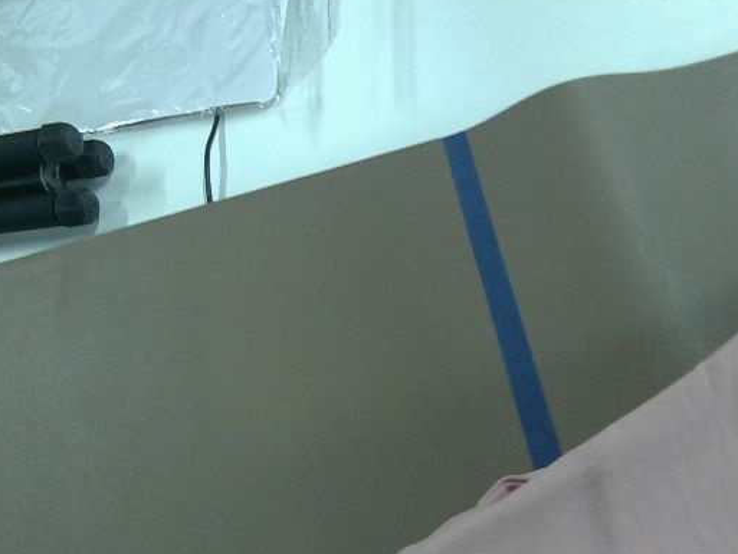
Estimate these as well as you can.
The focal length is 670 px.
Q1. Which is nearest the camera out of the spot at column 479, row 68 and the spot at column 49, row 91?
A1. the spot at column 479, row 68

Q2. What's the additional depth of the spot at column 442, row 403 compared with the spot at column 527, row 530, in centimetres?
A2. approx. 4.8 centimetres

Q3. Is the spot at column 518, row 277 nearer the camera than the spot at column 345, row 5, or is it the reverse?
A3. the spot at column 518, row 277

